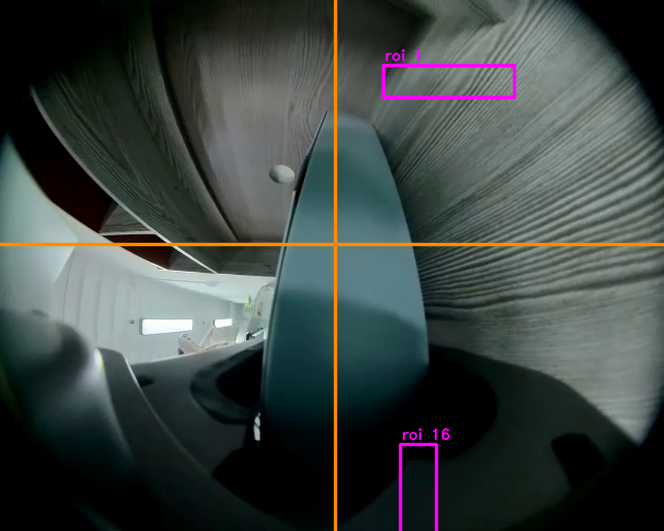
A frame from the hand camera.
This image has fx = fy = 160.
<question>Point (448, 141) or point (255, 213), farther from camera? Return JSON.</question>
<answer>{"estimate": "point (255, 213)"}</answer>
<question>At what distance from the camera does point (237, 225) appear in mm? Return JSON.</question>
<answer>{"estimate_mm": 420}</answer>
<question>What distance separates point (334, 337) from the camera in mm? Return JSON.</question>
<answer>{"estimate_mm": 64}</answer>
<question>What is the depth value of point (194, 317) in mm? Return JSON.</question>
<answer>{"estimate_mm": 2320}</answer>
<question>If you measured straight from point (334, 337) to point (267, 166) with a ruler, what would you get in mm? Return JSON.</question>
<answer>{"estimate_mm": 304}</answer>
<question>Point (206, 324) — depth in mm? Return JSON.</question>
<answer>{"estimate_mm": 2600}</answer>
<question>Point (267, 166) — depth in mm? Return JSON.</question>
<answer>{"estimate_mm": 246}</answer>
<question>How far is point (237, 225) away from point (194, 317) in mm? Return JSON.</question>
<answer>{"estimate_mm": 3233}</answer>
